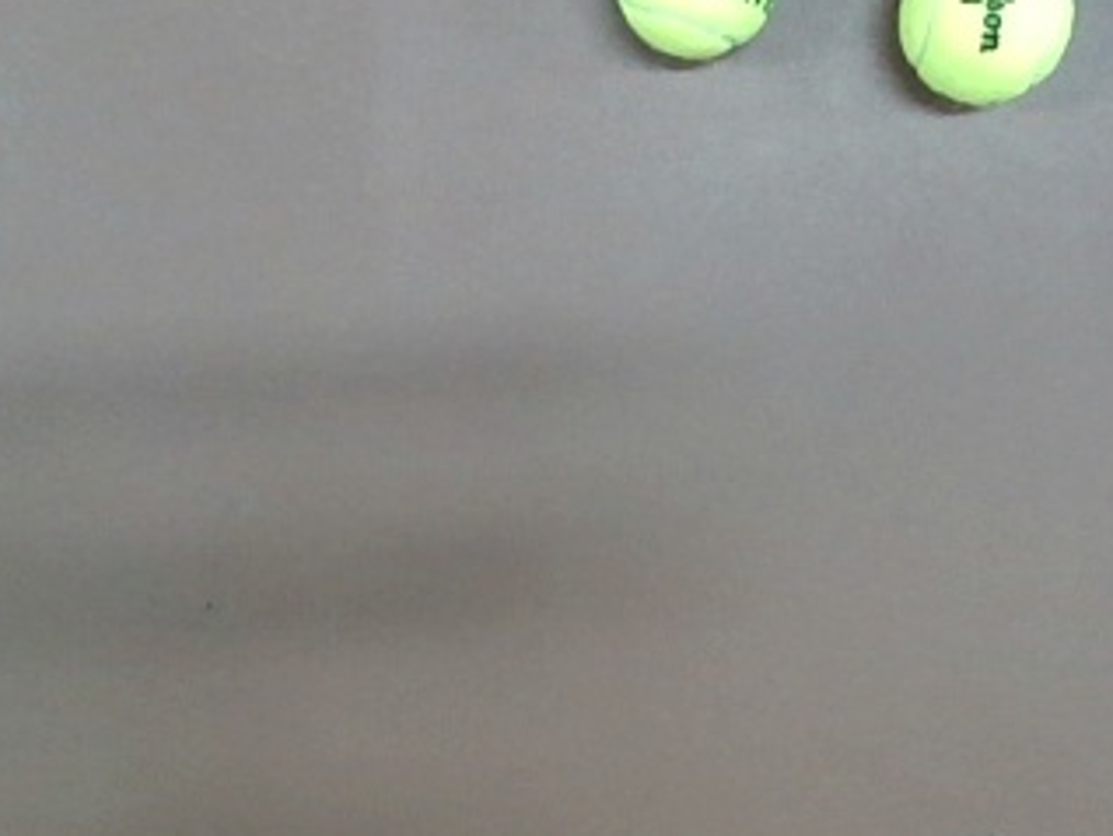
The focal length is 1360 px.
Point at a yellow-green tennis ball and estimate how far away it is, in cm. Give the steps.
Pixel: (985, 22)
Edges: (901, 17), (1072, 17)
Span in pixels = 1072 − 901 = 171 px
Real span ≈ 6.7 cm
Distance = focal length × real span / span in pixels = 1360 × 6.7 / 171 = 53.3 cm
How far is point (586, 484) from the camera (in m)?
0.61
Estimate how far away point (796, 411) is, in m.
0.61
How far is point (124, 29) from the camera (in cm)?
58.8
